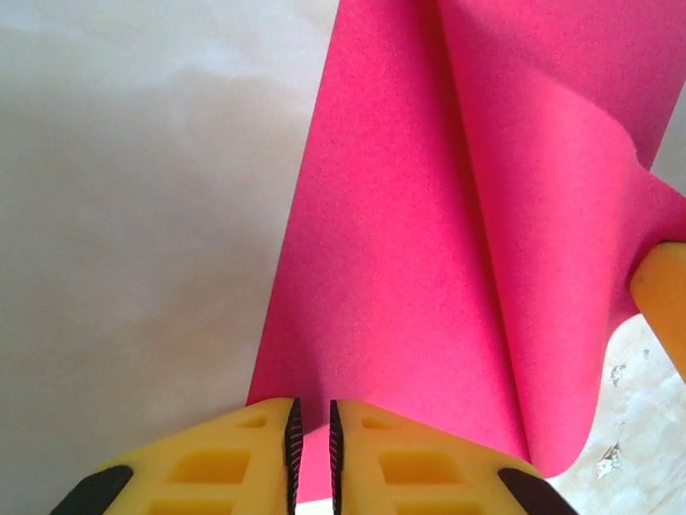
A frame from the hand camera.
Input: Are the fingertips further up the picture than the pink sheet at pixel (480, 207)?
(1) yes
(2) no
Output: (2) no
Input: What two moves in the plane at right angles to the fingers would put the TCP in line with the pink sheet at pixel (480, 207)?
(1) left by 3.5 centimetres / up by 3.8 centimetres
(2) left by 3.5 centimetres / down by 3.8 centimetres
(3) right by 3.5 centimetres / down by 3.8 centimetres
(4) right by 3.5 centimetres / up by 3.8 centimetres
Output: (4) right by 3.5 centimetres / up by 3.8 centimetres
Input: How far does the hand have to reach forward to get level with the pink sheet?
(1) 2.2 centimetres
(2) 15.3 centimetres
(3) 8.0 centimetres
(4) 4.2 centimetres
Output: (1) 2.2 centimetres
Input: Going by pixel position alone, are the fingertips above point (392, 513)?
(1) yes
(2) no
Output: (1) yes
